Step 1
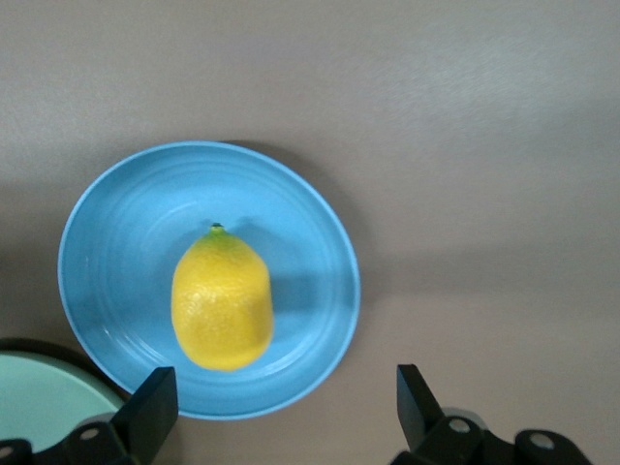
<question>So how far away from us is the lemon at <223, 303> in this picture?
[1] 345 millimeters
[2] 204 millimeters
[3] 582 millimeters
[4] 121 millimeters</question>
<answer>2</answer>
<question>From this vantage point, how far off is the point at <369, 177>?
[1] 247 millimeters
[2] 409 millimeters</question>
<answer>1</answer>
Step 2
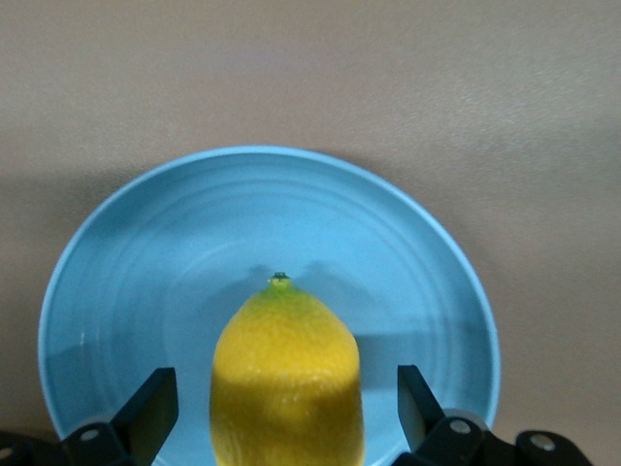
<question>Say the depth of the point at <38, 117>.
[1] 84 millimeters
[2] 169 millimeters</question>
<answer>2</answer>
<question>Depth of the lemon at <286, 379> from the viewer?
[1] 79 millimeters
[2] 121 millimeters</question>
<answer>2</answer>
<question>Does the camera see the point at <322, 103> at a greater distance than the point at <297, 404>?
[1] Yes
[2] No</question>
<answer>1</answer>
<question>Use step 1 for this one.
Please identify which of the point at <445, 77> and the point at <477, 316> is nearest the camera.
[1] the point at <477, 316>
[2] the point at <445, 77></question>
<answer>2</answer>
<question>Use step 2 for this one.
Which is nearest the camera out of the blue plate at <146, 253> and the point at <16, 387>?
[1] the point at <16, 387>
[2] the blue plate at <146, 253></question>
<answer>2</answer>
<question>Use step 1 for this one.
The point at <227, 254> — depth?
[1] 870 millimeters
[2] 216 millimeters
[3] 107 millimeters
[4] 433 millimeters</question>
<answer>2</answer>
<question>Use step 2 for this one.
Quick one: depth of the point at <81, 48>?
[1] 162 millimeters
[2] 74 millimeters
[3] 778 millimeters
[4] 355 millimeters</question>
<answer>1</answer>
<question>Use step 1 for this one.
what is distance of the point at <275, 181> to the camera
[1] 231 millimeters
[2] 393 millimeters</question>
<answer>1</answer>
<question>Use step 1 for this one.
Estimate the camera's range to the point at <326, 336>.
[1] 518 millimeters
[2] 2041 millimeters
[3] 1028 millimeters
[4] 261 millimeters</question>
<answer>4</answer>
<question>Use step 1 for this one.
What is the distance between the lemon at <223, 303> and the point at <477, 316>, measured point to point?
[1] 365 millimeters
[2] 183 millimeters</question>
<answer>2</answer>
